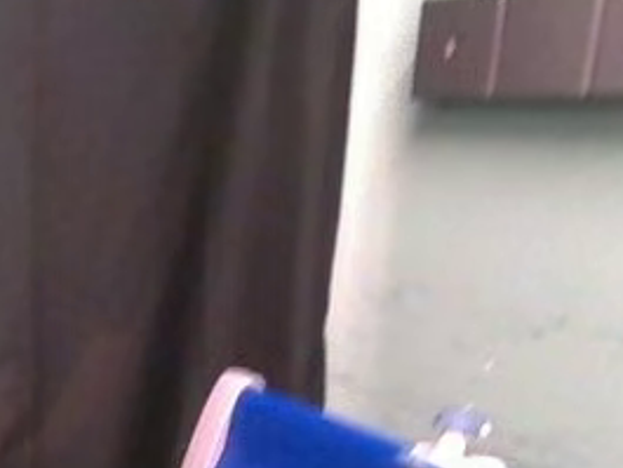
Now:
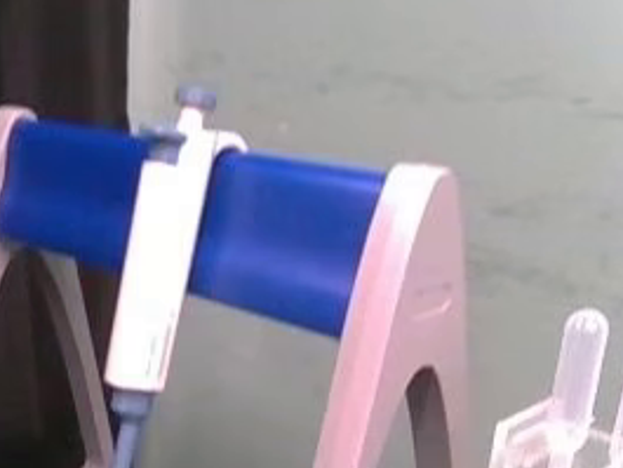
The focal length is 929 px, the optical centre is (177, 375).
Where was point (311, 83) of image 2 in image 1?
[525, 329]
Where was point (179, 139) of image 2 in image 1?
out of view
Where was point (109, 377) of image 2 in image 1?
out of view
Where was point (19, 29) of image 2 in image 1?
[229, 250]
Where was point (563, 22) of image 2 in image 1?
out of view
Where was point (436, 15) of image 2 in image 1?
out of view
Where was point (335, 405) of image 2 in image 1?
out of view
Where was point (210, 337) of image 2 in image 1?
out of view
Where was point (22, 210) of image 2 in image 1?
out of view
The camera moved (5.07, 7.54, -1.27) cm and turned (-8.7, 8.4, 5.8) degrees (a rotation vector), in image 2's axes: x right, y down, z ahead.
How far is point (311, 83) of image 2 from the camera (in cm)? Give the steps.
In image 1: (525, 329)
Lens distortion: small
With the camera's turn undone = (525, 329) rotated by (8.7, -8.4, -5.8) degrees = (369, 163)
Parallax in y = 163 - 83 = 80 px
Pixels from centre = 163 - 375 = -212 px
Depth = (focal length * move down - pixels from centre * move ahead) / parallax = (929 * 7.54 - (-212) * (-1.27)) / 80 = (7004.66 - 269.24) / 80 = 6735.42 / 80 = 84.2 cm
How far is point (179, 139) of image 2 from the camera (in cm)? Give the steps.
In image 1: out of view, so can't triangulate
Depth: about 40.5 cm
